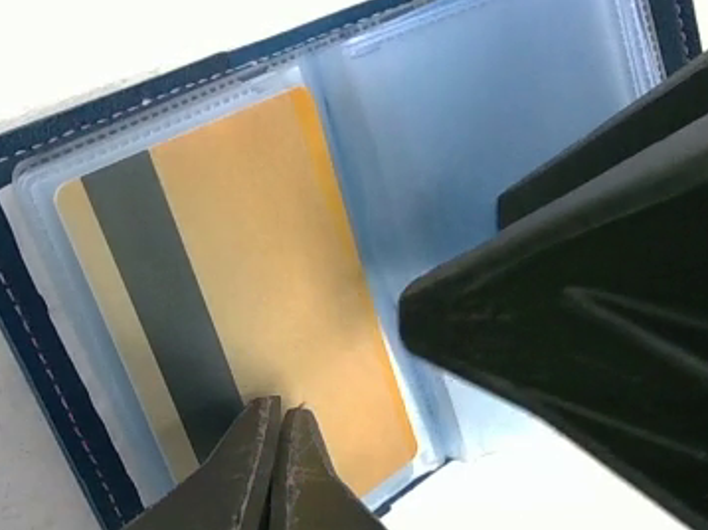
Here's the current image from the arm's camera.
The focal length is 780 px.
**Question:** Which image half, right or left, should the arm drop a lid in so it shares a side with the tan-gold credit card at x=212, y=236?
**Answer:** left

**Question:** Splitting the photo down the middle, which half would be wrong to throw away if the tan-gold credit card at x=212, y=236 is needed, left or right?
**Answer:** left

